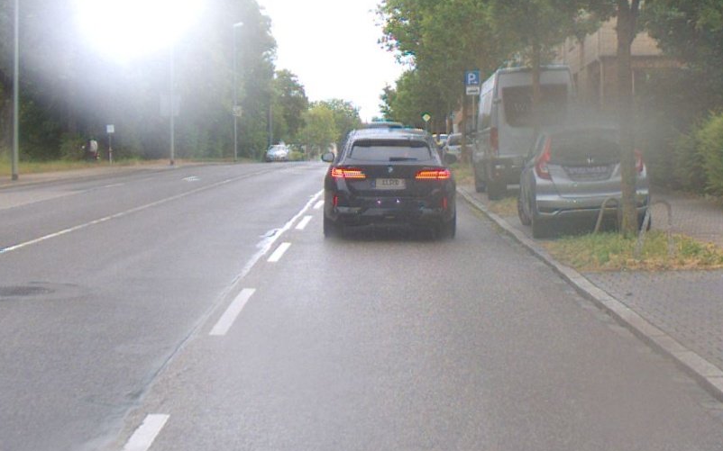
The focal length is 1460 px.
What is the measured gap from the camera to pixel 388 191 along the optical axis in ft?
64.4

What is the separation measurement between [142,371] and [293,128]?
34.5 feet

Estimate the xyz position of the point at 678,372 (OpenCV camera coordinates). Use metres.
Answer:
(2.02, 0.89, 9.32)

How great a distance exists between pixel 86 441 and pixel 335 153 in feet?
51.0

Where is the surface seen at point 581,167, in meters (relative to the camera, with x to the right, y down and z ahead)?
(3.03, -0.76, 20.01)

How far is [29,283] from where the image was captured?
1423 centimetres

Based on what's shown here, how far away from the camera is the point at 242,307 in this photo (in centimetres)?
1246

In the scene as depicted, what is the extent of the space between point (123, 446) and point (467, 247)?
12240 millimetres

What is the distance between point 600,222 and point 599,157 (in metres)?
1.00

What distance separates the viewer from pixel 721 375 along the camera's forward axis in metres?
9.02

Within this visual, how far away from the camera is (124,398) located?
27.3 feet

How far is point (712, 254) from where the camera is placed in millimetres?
15935

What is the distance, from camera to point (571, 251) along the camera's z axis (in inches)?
686

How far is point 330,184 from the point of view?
19.7 meters

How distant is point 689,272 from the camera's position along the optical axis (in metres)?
14.8

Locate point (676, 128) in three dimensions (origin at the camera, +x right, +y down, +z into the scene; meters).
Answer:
(6.19, -1.82, 28.34)

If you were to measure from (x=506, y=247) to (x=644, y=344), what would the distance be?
8.47m
